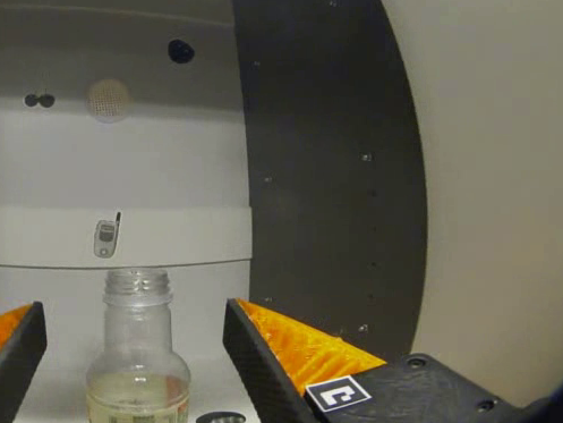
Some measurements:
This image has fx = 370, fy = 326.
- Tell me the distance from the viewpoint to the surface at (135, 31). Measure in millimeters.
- 373 millimeters
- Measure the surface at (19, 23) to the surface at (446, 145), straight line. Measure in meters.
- 0.463 meters
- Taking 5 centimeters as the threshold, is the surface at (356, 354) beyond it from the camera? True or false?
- true
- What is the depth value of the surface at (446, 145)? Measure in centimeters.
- 20.5 centimeters
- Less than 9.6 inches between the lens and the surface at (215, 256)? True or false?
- false
